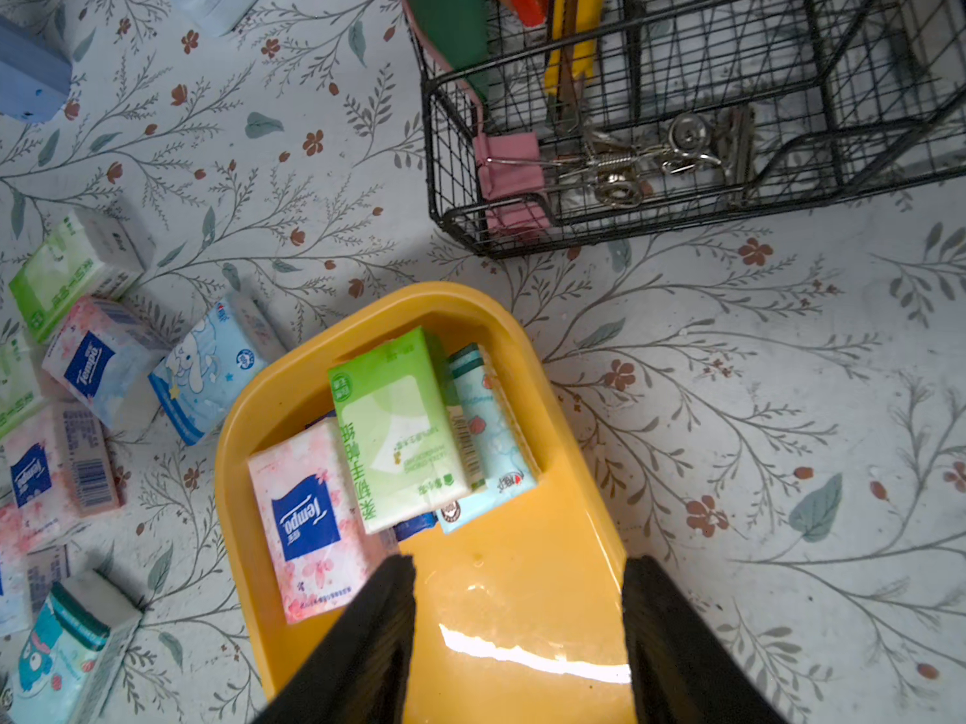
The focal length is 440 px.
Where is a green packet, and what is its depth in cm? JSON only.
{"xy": [397, 403], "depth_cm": 19.8}
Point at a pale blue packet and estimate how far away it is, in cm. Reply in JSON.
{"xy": [228, 346], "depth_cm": 26.4}
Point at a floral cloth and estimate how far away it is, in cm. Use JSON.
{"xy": [861, 395], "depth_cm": 21.3}
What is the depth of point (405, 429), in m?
0.196
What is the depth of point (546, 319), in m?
0.253
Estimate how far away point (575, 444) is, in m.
0.174
